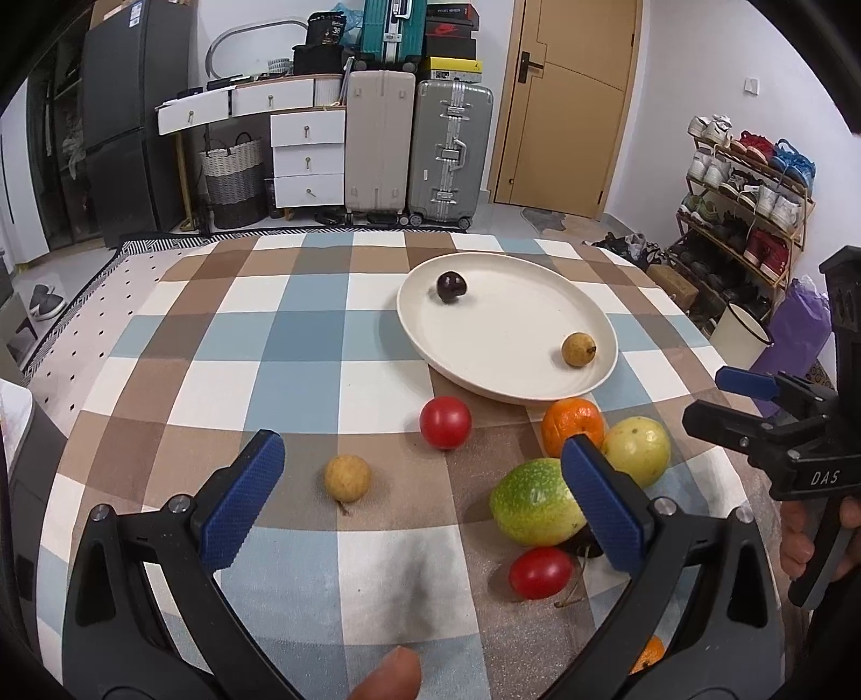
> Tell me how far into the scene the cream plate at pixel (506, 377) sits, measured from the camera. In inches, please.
Around 9.6 in.
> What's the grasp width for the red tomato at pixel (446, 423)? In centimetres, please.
About 3.1 cm.
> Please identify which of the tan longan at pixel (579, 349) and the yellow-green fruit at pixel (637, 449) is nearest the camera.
Pretty sure it's the yellow-green fruit.
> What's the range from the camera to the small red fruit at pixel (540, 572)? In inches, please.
The depth is 4.6 in.
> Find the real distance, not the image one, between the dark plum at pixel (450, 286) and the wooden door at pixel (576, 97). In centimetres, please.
Approximately 215.2 cm.
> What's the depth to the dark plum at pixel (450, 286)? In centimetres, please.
30.2 cm from the camera.
